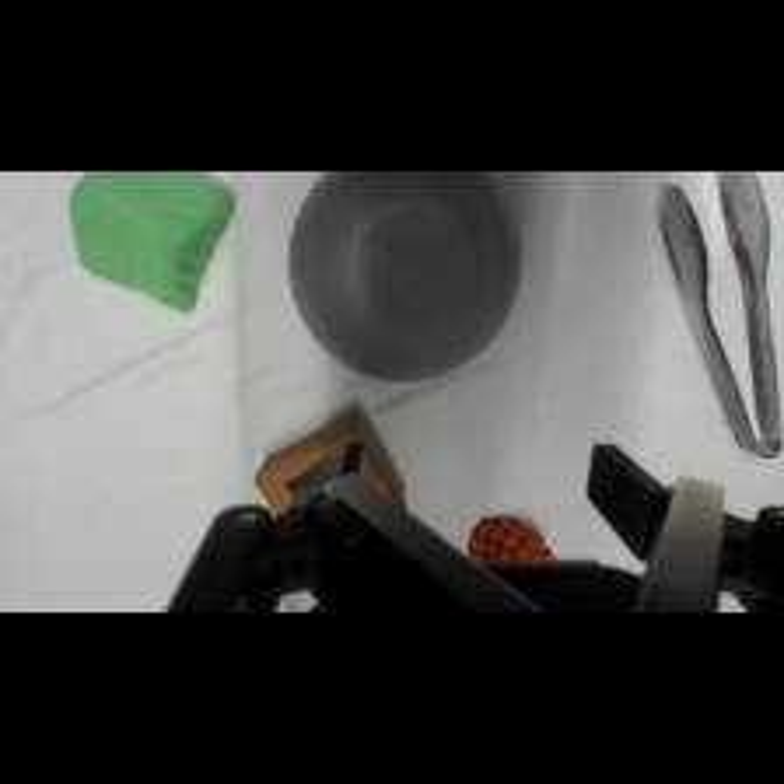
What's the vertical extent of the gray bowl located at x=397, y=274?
2.7 inches
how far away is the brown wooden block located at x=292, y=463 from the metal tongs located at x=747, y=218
14.8 inches
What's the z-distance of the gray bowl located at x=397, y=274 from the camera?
10.4 inches
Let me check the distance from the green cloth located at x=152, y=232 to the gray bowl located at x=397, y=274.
6.4 inches
